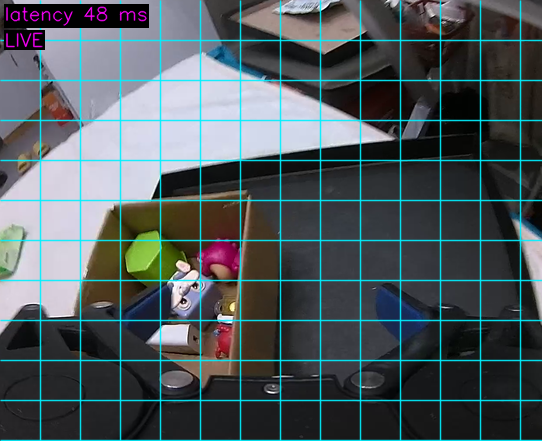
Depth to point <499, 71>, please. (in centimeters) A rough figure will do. 44 cm from the camera.
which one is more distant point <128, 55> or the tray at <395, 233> Point <128, 55> is the farther one.
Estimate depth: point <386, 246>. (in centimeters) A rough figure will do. Around 30 cm.
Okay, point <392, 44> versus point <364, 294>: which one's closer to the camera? Point <364, 294> is closest.
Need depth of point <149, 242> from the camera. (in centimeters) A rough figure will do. It's 30 cm away.
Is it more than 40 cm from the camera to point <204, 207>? No.
